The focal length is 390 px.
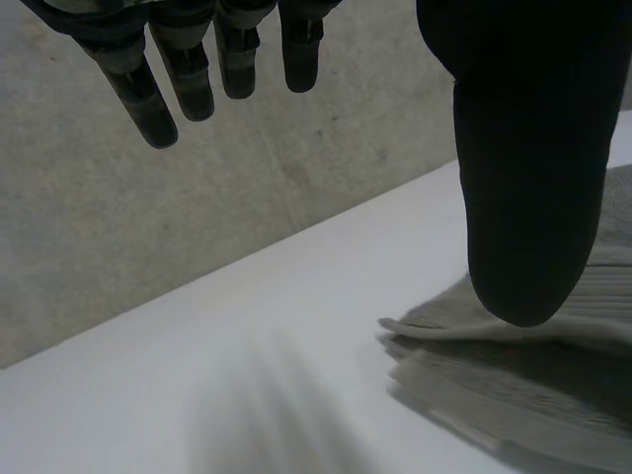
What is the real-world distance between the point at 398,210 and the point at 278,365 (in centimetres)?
35.1

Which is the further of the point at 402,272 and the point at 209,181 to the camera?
the point at 209,181

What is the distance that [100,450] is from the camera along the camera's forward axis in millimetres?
356

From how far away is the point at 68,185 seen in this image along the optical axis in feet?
1.84

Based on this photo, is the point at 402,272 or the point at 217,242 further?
the point at 217,242

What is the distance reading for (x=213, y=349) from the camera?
0.45 m

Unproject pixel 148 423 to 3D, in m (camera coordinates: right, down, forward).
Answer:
(-0.164, 0.179, 0.375)

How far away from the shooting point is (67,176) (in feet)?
1.83

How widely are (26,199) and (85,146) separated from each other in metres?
0.11

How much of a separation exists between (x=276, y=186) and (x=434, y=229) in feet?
0.95

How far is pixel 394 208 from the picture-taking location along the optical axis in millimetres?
662

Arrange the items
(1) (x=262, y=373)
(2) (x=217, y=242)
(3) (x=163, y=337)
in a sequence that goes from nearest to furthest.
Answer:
1. (1) (x=262, y=373)
2. (3) (x=163, y=337)
3. (2) (x=217, y=242)

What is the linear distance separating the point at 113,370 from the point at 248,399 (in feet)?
0.70

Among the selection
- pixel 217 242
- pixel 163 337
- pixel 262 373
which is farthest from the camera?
pixel 217 242

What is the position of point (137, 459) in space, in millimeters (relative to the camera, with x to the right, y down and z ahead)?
(-159, 194, 340)

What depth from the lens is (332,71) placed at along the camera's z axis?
2.259 feet

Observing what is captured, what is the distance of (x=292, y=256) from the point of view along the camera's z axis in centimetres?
61.5

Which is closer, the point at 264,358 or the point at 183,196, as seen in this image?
the point at 264,358

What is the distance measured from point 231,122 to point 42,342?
446mm

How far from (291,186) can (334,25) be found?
0.955 ft

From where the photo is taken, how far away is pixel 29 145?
0.53 m

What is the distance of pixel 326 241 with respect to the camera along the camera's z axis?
24.56 inches

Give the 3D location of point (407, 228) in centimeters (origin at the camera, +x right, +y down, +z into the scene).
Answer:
(13.1, -1.7, 56.2)
